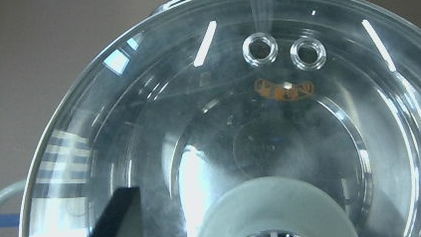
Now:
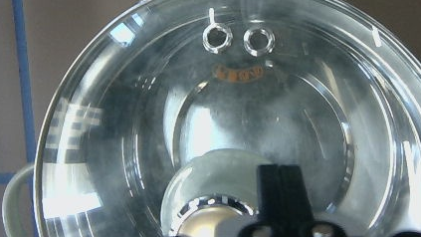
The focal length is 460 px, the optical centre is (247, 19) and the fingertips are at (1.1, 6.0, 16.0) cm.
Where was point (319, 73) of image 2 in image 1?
[338, 97]
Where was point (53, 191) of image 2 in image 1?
[42, 227]
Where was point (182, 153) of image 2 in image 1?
[181, 188]
